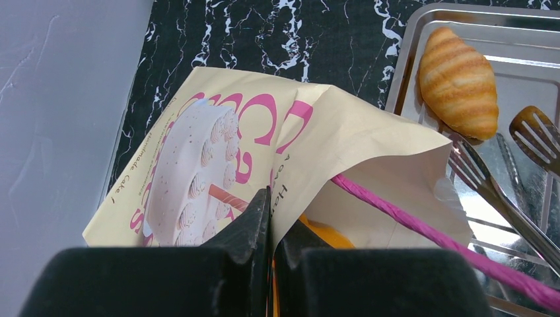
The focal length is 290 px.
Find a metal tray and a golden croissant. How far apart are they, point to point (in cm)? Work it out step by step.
Metal tray: pixel (514, 34), depth ≈ 33.8 cm
Golden croissant: pixel (455, 76), depth ≈ 29.4 cm
Gap across the image ≈ 11.7 cm
Depth gap = 33.8 − 29.4 = 4.4 cm
Distance = √(gap across the image² + depth gap²) = √(11.7² + 4.4²) = 12.5 cm
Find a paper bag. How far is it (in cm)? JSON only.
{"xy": [253, 131], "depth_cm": 16.2}
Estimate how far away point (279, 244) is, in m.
0.090
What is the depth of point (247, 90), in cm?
18.0
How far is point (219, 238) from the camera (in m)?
0.088
